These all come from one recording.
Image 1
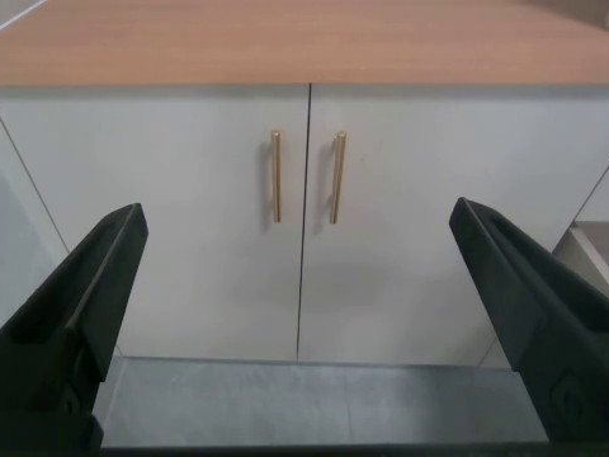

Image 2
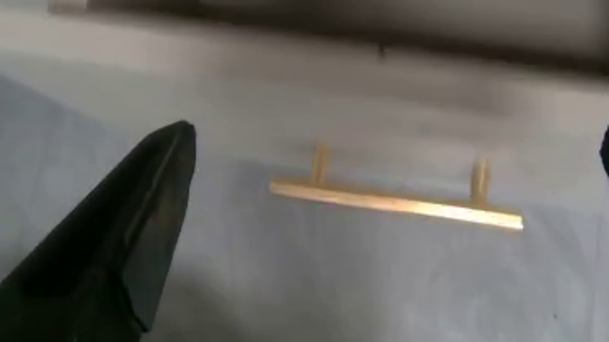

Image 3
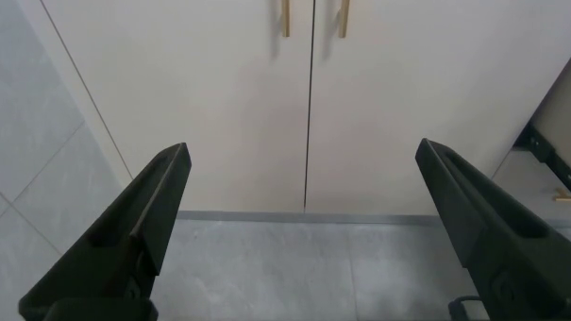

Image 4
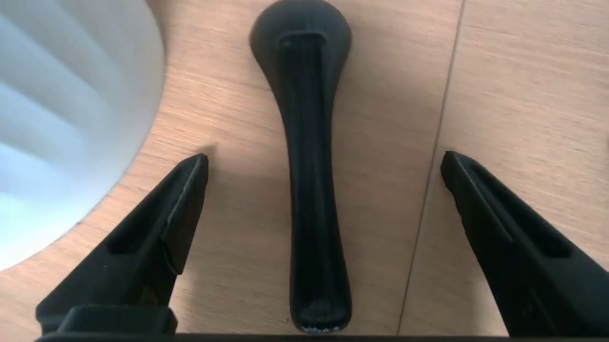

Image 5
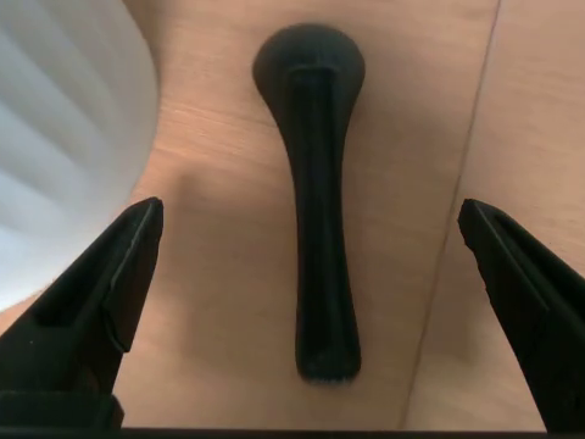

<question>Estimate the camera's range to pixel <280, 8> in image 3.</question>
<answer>roughly 43.5 centimeters</answer>
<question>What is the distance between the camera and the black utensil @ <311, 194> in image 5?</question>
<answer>roughly 15.1 centimeters</answer>
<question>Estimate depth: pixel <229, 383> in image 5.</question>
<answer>roughly 14.0 centimeters</answer>
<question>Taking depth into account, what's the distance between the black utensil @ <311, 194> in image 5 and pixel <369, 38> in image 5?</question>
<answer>roughly 8.7 centimeters</answer>
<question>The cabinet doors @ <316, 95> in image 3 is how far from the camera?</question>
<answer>roughly 53.3 centimeters</answer>
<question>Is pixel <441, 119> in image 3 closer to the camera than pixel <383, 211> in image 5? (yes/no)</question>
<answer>no</answer>
